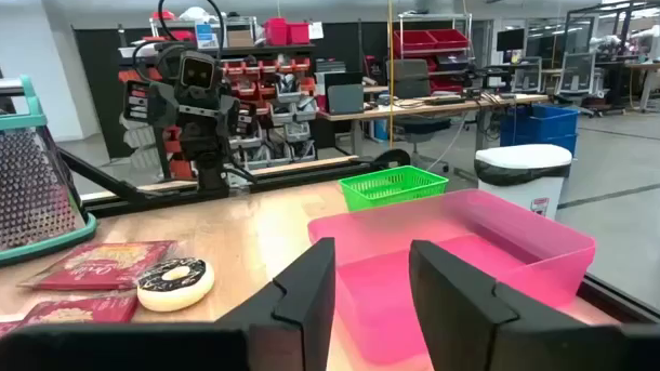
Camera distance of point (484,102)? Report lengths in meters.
2.6
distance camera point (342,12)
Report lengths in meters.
4.4
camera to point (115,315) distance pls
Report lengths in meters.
0.4
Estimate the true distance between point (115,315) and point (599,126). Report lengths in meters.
6.1
